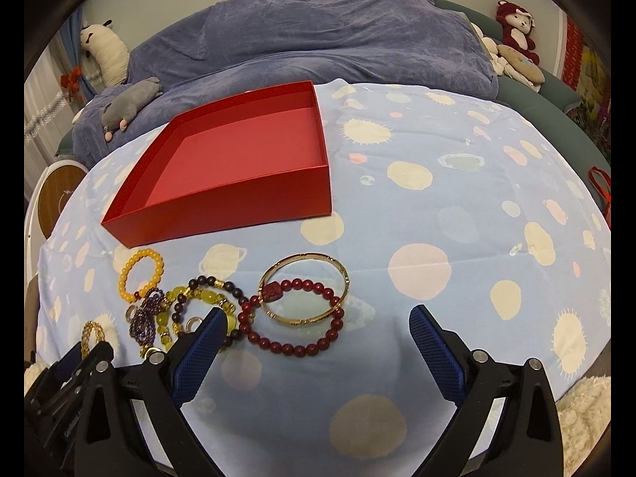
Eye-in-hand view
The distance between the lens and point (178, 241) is 19 centimeters.
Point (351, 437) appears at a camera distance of 10 centimeters.
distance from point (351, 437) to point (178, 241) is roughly 22 centimeters
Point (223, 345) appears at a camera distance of 13 centimeters.
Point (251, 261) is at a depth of 17 centimeters.
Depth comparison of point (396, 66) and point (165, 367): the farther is point (396, 66).
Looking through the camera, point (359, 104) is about 30 centimeters away.
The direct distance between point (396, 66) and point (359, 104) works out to 67 centimeters.
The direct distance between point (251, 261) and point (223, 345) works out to 7 centimeters.
